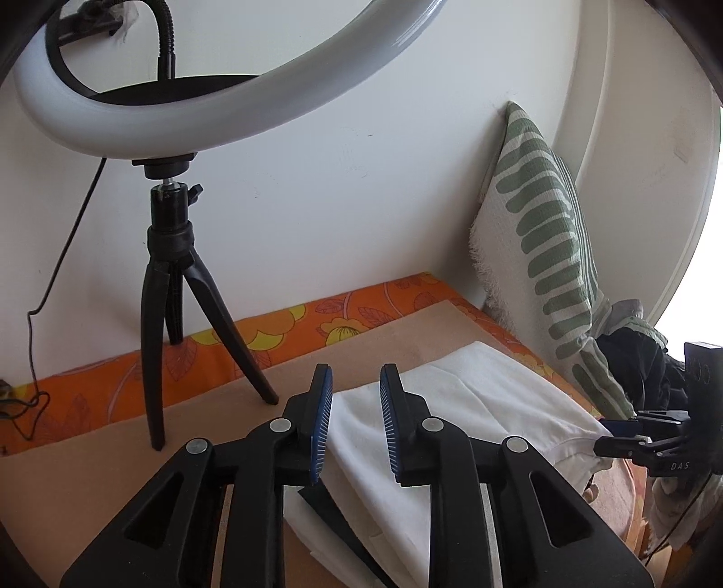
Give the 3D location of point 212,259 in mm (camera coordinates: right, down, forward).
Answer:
(-151, -43, 261)

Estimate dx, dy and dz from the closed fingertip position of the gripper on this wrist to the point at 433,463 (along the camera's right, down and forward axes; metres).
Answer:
(0.022, 0.011, -0.064)

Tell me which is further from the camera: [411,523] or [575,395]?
[575,395]

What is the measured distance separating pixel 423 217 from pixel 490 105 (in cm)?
26.8

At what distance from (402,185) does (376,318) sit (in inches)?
7.81

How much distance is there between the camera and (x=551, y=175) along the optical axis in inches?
15.99

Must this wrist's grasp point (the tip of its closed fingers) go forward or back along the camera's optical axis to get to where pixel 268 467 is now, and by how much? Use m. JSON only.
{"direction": "back", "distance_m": 0.071}

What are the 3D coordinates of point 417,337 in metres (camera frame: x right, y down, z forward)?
(0.085, 0.051, 0.387)

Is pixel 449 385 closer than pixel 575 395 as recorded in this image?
Yes

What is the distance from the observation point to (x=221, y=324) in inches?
7.22

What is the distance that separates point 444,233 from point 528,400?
0.401 meters

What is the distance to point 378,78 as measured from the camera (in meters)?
0.241

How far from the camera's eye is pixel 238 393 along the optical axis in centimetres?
24.6

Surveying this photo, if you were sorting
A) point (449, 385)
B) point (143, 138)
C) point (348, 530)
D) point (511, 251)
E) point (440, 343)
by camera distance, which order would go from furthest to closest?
point (511, 251) > point (440, 343) > point (449, 385) > point (348, 530) > point (143, 138)

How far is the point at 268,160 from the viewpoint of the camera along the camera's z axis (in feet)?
0.775

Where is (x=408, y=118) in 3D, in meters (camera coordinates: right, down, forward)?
(0.067, -0.239, 0.303)

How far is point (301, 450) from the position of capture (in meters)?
0.071

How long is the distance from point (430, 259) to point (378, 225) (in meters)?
0.200

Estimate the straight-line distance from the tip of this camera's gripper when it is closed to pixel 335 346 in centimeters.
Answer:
20.8

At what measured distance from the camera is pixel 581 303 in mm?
403

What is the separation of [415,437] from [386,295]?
391 mm

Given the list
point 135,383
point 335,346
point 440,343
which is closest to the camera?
point 135,383

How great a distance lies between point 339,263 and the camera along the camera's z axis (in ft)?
1.283

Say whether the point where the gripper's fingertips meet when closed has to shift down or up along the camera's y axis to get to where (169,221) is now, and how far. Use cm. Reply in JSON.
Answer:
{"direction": "up", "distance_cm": 8.2}

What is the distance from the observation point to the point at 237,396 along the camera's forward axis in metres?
0.243
